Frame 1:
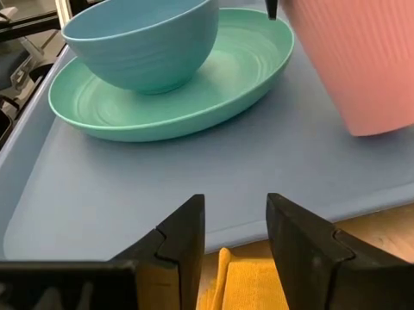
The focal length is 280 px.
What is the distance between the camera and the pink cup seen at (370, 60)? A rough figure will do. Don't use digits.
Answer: One hundred fifty-three millimetres.
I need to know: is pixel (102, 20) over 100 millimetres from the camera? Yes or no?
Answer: Yes.
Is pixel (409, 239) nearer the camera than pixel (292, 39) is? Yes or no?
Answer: Yes.
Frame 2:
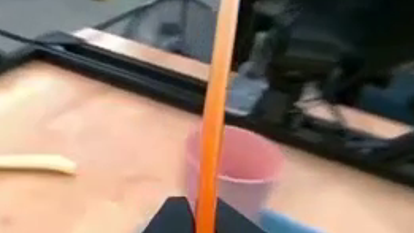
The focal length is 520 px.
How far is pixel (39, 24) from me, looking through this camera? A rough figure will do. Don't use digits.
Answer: Three thousand two hundred fifty-five millimetres.
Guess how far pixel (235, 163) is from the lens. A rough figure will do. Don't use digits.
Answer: Four hundred fifty-three millimetres.
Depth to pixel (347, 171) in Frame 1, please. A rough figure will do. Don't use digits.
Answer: One hundred eighty-four millimetres.
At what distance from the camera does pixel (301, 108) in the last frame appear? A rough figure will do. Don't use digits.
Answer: Seven hundred twenty-seven millimetres.
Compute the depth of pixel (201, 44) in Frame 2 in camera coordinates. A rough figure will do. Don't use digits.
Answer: Two thousand ninety millimetres.
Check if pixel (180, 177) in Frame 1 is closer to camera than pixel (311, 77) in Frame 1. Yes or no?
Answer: Yes.
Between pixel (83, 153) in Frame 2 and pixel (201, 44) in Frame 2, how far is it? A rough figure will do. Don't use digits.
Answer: One thousand five hundred fifty-three millimetres.
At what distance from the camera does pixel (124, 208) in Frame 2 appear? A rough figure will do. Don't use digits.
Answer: Five hundred five millimetres.
